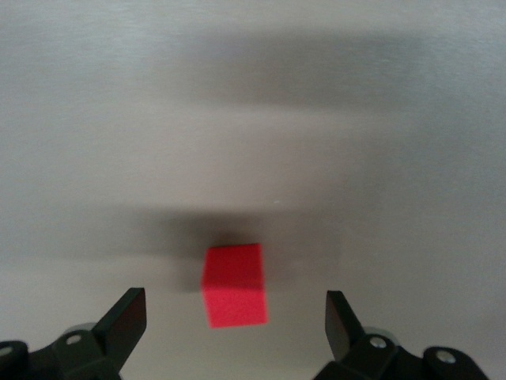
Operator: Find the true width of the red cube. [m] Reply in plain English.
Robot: 0.034 m or so.
